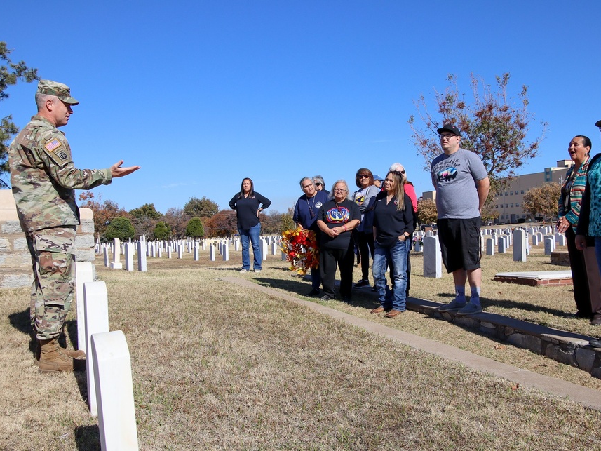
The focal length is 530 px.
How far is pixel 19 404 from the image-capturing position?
344 centimetres

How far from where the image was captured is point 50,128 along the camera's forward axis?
417 centimetres

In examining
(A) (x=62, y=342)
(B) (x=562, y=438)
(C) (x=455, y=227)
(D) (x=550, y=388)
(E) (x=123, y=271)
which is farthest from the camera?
(E) (x=123, y=271)

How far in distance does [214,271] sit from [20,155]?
25.0 feet

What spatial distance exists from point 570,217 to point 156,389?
4471mm

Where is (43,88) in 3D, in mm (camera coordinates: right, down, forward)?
(-2044, -1090, 4272)

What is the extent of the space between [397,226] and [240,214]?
5.55m

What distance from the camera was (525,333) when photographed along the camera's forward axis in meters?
4.99

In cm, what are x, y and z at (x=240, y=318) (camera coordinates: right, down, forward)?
(-65, 102, 578)

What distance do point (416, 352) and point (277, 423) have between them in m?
1.69

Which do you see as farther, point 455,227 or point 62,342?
point 455,227

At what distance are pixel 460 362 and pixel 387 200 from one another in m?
2.88

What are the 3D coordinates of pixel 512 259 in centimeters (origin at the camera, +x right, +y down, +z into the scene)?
(590, 96, 1459)

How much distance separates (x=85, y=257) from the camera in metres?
8.58

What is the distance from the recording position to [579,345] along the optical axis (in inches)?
171

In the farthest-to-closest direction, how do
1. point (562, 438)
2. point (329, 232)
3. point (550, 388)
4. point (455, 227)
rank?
point (329, 232), point (455, 227), point (550, 388), point (562, 438)

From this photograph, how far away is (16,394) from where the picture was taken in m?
3.60

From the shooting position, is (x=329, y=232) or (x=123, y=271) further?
(x=123, y=271)

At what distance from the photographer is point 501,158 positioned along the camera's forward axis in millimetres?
18327

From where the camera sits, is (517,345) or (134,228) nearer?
(517,345)

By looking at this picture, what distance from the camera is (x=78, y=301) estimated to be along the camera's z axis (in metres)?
4.19

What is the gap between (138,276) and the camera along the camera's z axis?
33.2ft

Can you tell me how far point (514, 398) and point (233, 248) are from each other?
99.2 ft
